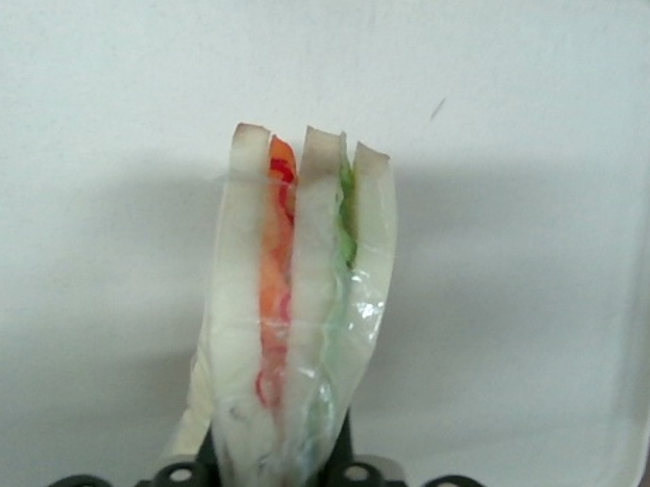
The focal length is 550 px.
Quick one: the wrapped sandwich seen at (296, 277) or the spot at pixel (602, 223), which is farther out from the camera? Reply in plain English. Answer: Checking the spot at pixel (602, 223) against the wrapped sandwich seen at (296, 277), the farther from the camera turns out to be the spot at pixel (602, 223).
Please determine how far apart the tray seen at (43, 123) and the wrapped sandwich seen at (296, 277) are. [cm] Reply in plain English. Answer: The real-world distance between the tray seen at (43, 123) and the wrapped sandwich seen at (296, 277) is approximately 13.6 centimetres.
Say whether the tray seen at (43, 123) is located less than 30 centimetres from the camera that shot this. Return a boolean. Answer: true
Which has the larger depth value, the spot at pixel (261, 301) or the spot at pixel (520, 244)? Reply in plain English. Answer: Of the spot at pixel (261, 301) and the spot at pixel (520, 244), the one sitting further away is the spot at pixel (520, 244).
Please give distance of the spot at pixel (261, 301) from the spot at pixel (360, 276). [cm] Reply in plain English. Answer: The distance separating the spot at pixel (261, 301) and the spot at pixel (360, 276) is roughly 2.5 centimetres.
